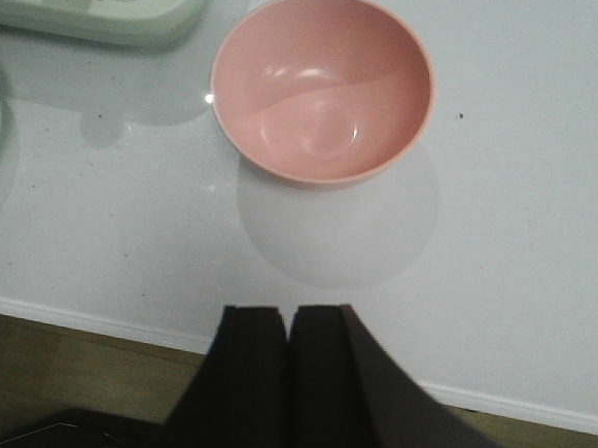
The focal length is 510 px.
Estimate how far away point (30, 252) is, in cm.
33.2
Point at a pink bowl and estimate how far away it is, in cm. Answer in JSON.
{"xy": [321, 84], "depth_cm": 34.6}
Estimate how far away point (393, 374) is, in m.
0.083
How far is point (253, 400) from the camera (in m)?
0.078
